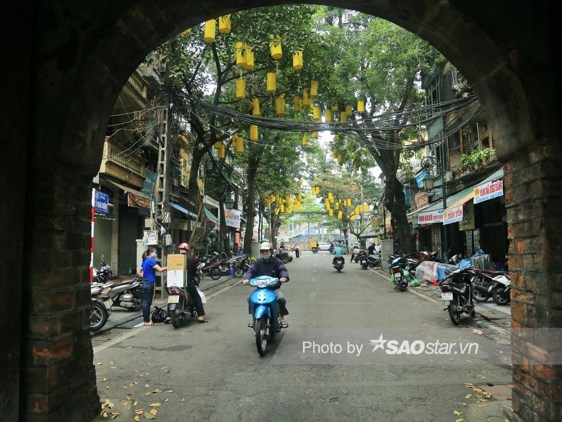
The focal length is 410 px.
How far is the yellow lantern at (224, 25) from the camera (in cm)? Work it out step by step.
Opposite edges: (224, 15), (224, 33)
Physical span ≈ 34.8 cm
Span in pixels = 33 - 15 = 18 px
Depth = focal length * physical span / span in pixels = 410 * 34.8 / 18 = 792.7 cm
